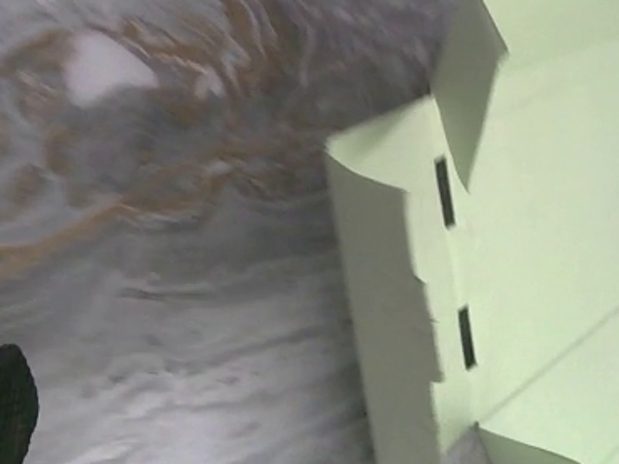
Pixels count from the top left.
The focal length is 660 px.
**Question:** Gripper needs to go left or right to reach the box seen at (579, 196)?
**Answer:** To bring the tool in line with the box seen at (579, 196), nudge it right.

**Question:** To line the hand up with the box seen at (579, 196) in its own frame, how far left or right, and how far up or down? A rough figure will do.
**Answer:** The alignment correction needed for the box seen at (579, 196) in the gripper's own frame is 8 cm to the right and 4 cm down.

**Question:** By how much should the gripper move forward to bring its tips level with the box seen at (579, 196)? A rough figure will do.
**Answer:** The forward offset of the box seen at (579, 196) from the gripper's fingertips along the tool axis is 13 cm.

